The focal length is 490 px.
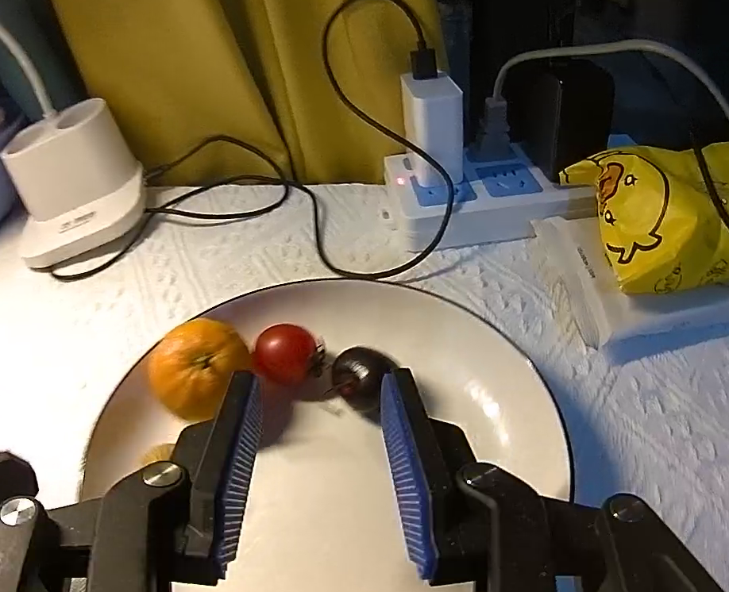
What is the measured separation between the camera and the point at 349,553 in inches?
6.19

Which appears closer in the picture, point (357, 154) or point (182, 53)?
point (182, 53)

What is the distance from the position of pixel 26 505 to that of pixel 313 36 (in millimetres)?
277

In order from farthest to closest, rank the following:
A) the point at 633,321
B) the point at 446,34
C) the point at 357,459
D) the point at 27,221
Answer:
the point at 27,221
the point at 446,34
the point at 633,321
the point at 357,459

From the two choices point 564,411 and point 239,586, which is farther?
point 564,411

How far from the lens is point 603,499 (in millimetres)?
166

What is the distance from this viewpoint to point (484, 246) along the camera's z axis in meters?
0.28

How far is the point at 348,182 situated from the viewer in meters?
0.34

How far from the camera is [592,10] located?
30.5 centimetres

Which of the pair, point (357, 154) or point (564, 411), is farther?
point (357, 154)

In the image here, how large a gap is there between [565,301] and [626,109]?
19.6 cm

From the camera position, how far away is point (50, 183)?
11.45 inches

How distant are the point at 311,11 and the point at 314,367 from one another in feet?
0.66

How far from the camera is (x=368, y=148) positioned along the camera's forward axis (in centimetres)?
31.8

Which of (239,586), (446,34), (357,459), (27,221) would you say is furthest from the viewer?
(27,221)

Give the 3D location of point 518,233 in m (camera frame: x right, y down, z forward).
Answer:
(0.090, -0.035, 0.275)

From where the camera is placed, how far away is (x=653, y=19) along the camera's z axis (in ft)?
0.98

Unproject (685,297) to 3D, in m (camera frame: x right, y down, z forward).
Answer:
(0.160, 0.004, 0.206)

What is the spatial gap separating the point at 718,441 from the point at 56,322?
0.35m

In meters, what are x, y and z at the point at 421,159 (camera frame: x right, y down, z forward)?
(0.034, -0.078, 0.274)

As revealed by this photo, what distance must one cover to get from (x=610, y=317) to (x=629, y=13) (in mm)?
269

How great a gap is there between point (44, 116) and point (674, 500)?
0.44m

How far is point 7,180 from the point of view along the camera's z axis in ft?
0.99
